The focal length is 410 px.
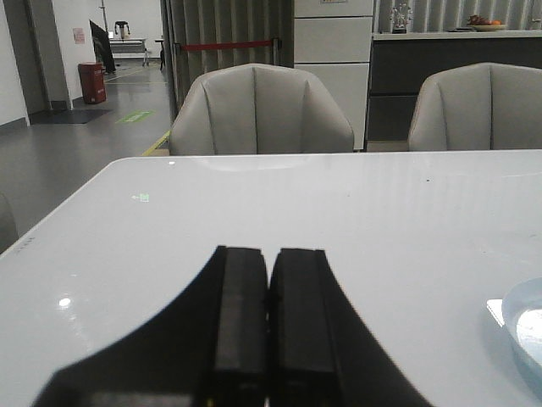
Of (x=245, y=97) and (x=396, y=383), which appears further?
(x=245, y=97)

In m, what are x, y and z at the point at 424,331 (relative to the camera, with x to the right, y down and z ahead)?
(0.139, 0.133, 0.380)

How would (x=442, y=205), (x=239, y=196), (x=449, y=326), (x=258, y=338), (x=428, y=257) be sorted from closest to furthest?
(x=258, y=338)
(x=449, y=326)
(x=428, y=257)
(x=442, y=205)
(x=239, y=196)

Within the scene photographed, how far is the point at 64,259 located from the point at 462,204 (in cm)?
57.0

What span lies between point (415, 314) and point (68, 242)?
443 mm

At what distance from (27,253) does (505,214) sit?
656 millimetres

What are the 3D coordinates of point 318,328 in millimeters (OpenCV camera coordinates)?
(9, 28, 80)

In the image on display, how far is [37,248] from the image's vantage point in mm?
545

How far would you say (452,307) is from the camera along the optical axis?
411mm

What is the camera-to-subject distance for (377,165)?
83.8 centimetres

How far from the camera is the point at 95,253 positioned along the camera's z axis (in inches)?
20.89

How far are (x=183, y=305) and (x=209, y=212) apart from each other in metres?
0.565

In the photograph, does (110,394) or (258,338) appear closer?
(110,394)

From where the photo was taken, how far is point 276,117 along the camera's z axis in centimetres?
116.9

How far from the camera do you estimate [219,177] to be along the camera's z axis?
79.4cm

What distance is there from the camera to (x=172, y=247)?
1.772 ft

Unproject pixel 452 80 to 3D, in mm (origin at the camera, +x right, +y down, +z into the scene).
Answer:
(461, -264, 1066)

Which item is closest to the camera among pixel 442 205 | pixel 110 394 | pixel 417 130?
pixel 110 394

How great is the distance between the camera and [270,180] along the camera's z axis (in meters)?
0.773

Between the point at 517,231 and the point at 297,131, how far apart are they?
0.682 meters

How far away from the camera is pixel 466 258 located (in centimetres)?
49.9

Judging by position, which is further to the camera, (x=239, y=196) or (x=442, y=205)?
(x=239, y=196)

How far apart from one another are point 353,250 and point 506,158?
21.06 inches
